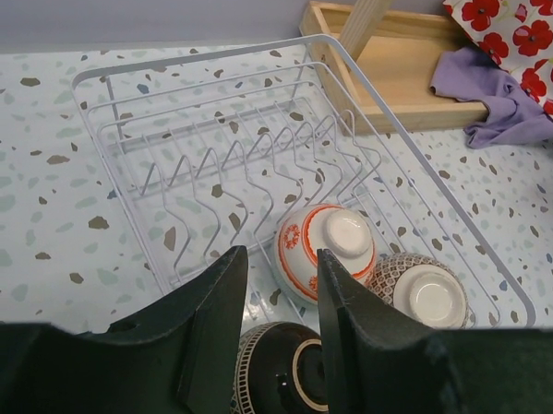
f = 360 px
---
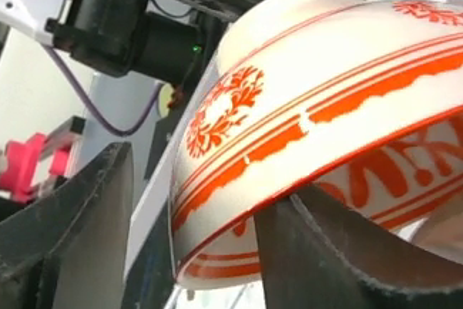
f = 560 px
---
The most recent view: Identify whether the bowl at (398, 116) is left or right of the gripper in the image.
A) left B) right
B
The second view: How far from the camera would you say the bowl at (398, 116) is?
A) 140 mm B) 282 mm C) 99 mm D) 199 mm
C
